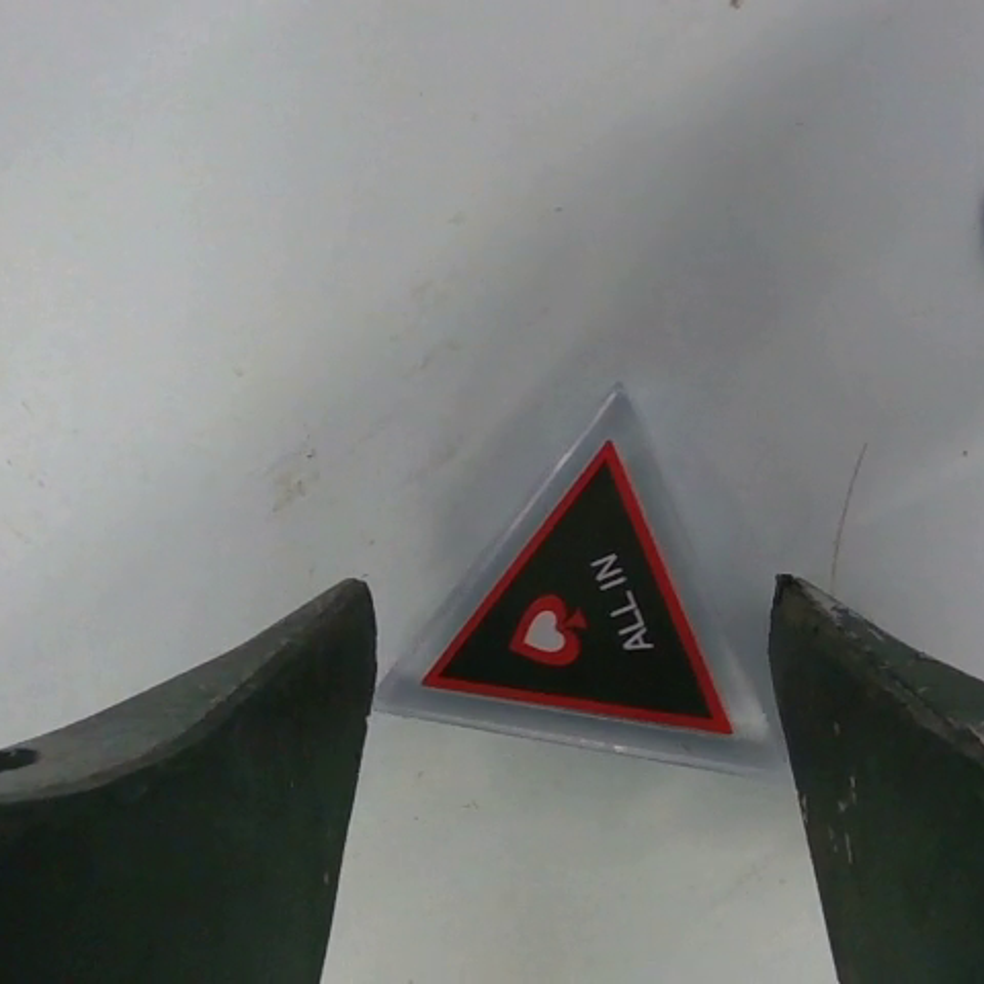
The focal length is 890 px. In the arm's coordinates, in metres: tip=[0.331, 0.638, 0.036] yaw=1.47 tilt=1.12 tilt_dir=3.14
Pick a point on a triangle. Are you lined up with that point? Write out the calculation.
Triangle: pixel (575, 640)
Spot straight below the gripper: (570, 597)
Gap right in the image ~ 0.001 m
Gap up in the image ~ -0.008 m
Image right, in the arm's axes = (cos(yaw), sin(yaw)) = (cos(1.47), sin(1.47)) = (0.101, 0.995)
Image up, in the arm's axes = (-sin(yaw), cos(yaw)) = (-0.995, 0.101)
Move = gap right * image right + gap up * image up = 0.001 * (0.101, 0.995) + (-0.008) * (-0.995, 0.101) = (0.008, 0.000) m
Target = tip + move = (0.331, 0.638) + (0.008, 0.000) = (0.339, 0.638) m
Length of the move = sqrt(0.008**2 + 0.000**2) = 0.008 m
Lined up (within 0.02 m)? 0.008 < 0.02, so yes
